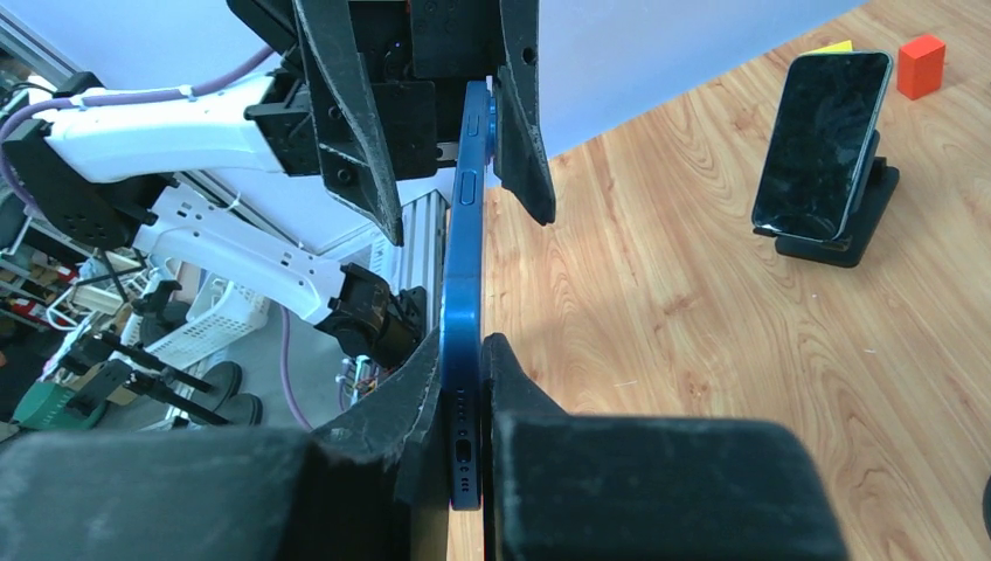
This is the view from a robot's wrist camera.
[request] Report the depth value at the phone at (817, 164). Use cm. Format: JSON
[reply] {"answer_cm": 40.6}
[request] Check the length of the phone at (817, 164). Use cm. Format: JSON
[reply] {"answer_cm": 14.6}
